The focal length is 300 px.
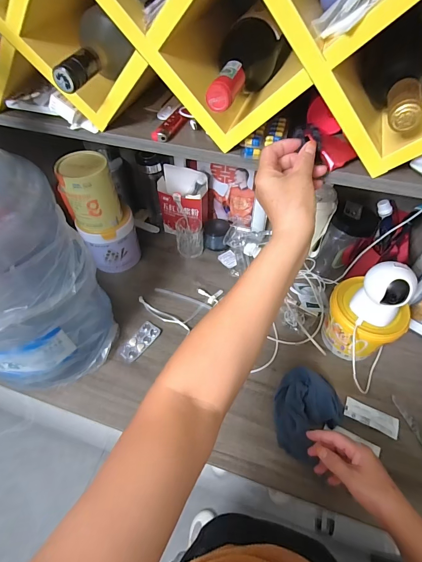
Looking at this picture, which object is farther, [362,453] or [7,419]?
[7,419]

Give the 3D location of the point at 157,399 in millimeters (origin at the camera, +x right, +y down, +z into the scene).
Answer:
(-47, 105, 267)

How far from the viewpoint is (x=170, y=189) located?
30.72 inches

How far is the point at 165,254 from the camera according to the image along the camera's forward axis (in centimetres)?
80.5

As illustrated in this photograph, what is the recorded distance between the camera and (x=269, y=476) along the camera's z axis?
49.5 centimetres

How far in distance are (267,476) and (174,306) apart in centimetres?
37.9

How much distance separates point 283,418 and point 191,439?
1.093 feet

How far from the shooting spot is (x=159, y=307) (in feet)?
2.298

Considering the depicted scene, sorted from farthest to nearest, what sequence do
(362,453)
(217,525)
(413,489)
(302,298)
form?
1. (302,298)
2. (413,489)
3. (217,525)
4. (362,453)

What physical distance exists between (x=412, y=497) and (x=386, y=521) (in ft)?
0.750

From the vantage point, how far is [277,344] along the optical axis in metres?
0.639

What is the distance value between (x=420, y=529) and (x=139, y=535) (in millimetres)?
334

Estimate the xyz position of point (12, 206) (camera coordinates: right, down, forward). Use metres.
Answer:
(-0.246, -0.093, 0.373)

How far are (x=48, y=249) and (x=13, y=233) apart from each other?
0.055 m

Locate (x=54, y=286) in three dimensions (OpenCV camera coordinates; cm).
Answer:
(-22.4, 0.8, 43.2)

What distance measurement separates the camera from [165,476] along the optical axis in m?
0.216

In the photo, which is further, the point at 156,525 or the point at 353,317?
the point at 353,317

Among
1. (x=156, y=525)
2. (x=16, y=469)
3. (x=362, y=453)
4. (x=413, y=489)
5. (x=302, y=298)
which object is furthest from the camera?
(x=16, y=469)

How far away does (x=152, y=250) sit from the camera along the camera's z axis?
815 millimetres

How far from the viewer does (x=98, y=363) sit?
1.994ft

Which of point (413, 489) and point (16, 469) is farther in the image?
point (16, 469)

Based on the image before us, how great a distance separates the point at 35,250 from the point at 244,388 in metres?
0.435

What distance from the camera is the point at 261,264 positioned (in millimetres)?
316
